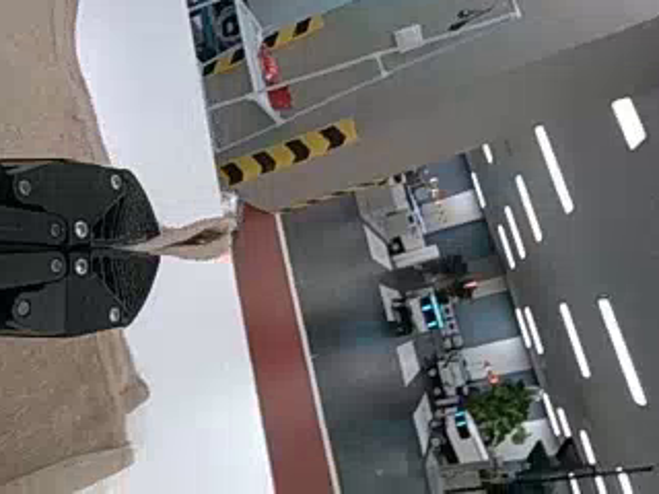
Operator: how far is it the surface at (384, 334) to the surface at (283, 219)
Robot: About 2.96 m apart.
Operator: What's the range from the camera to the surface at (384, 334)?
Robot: I'd say 5.84 m.
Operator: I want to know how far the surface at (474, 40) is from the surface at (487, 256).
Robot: Somewhere around 10.00 m.
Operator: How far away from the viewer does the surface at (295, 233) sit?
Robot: That's 3.58 m.
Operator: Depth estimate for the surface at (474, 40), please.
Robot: It's roughly 2.04 m from the lens.
